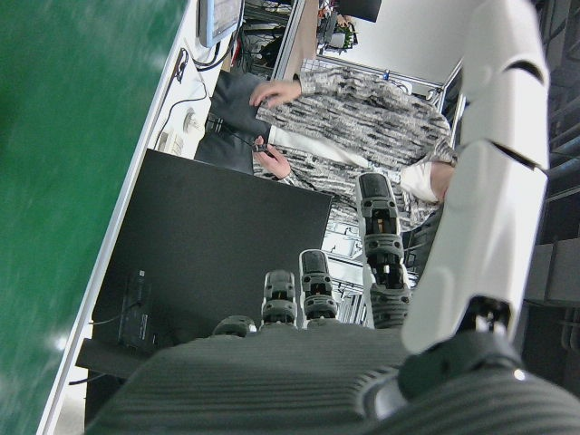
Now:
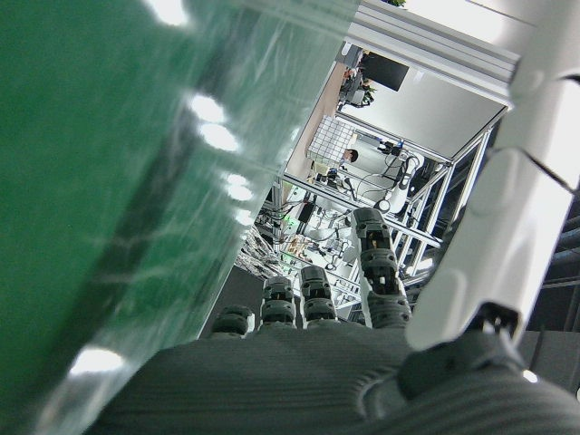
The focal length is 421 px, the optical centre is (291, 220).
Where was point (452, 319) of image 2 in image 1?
moved
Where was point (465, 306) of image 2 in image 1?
moved
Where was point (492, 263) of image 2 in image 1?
moved
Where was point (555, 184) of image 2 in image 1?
moved
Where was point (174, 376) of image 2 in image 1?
on the gripper
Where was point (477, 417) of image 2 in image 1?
on the gripper
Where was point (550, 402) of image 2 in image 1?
on the gripper
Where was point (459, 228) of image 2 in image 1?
on the gripper
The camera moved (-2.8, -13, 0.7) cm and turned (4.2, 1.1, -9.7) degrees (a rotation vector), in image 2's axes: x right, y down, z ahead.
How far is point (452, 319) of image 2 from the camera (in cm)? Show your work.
Same point in image 1: it moved, so can't triangulate
Estimated depth ≈ 7.1 cm
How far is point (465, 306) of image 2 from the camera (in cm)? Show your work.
Same point in image 1: it moved, so can't triangulate
Estimated depth ≈ 7.0 cm
